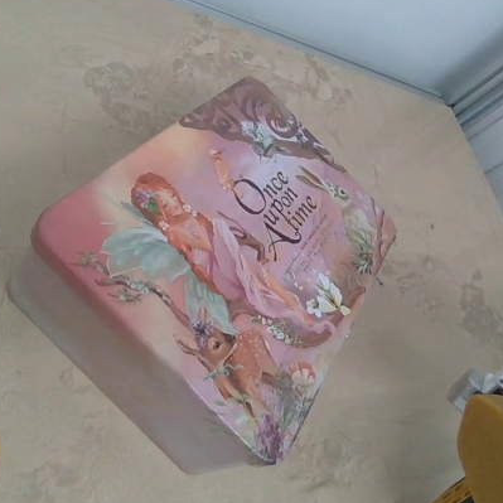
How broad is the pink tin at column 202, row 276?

176 mm

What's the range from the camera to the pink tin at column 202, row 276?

281 mm

